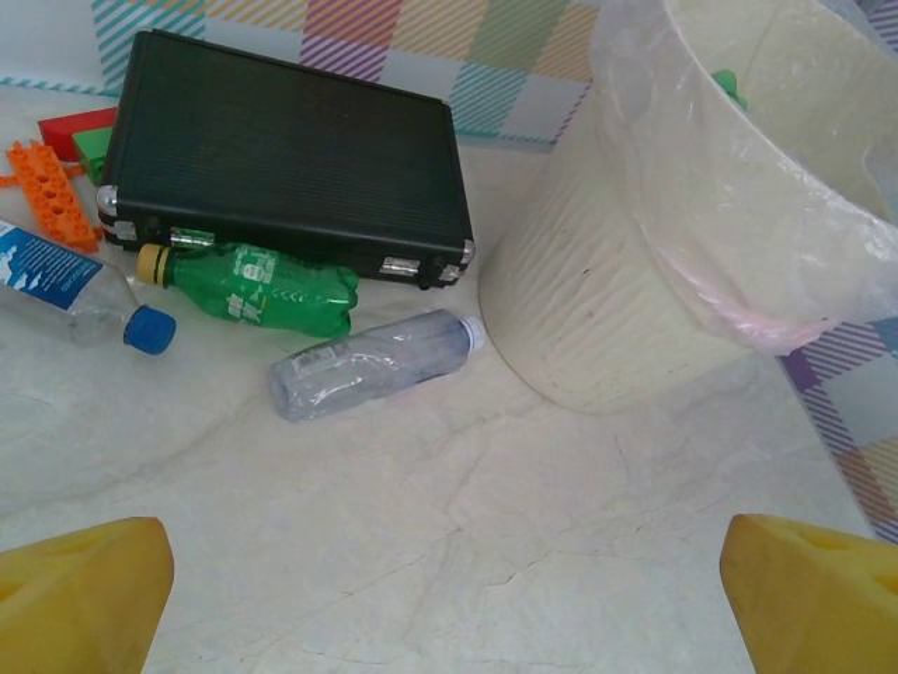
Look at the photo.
Quick check: fingertips to the blue label, along the approach axis, how far?
A. 131 millimeters B. 271 millimeters
B
distance from fingertips to the green bottle?
A. 622 millimeters B. 196 millimeters C. 349 millimeters D. 110 millimeters
C
Say how far the tool tip is from the black case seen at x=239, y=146.
A. 437 millimeters B. 1148 millimeters C. 270 millimeters D. 708 millimeters
A
Side offset from my fingertips to the blue label?
A. left 261 millimeters B. right 261 millimeters
A
